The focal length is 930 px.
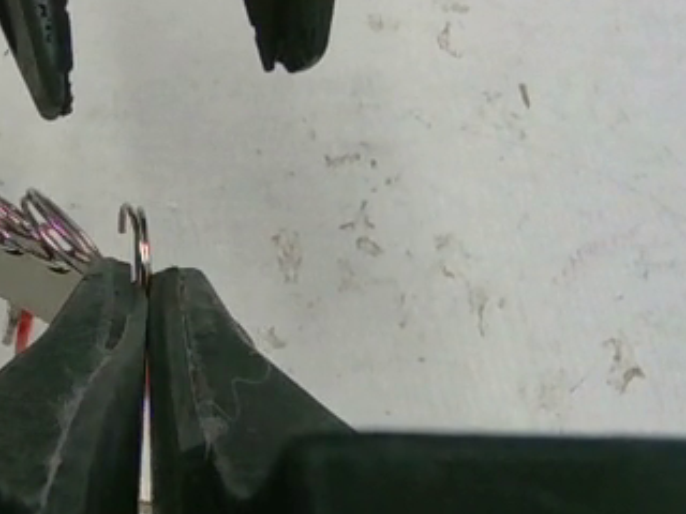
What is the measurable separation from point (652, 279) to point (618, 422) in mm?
66

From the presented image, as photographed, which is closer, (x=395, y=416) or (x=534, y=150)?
(x=395, y=416)

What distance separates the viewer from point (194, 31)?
1.268ft

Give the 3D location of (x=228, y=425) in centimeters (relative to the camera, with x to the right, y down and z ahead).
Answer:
(-1.0, 1.5, 8.3)

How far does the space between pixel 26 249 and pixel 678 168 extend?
35.0 centimetres

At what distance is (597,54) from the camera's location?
0.45 m

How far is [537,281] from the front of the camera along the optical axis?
38.7cm

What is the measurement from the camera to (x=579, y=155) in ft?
1.38

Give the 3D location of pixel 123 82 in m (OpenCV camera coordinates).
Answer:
(-0.089, -0.071, 0.365)

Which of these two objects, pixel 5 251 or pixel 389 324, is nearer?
pixel 5 251

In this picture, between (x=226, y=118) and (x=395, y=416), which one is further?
(x=226, y=118)

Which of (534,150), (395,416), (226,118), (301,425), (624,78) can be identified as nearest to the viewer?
(301,425)

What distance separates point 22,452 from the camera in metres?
0.07

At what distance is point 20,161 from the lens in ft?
1.10

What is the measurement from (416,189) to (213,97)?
9.0 cm

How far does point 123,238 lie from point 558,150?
193 mm

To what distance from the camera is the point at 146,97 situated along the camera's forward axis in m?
0.37

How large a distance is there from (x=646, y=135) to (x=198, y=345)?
1.216 ft

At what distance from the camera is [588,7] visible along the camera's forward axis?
1.519 ft

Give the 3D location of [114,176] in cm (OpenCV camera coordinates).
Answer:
(-8.7, -3.0, 34.6)

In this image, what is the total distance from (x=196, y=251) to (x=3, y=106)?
95 mm

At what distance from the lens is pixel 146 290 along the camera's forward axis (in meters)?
0.13

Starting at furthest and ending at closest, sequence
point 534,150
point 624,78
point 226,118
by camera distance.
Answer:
point 624,78, point 534,150, point 226,118
